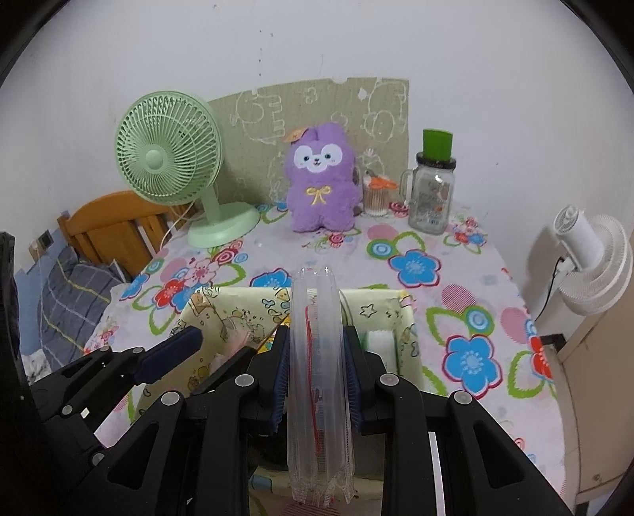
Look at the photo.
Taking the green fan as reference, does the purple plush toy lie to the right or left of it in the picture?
right
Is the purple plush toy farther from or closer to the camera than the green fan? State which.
farther
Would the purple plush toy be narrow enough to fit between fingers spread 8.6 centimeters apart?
no
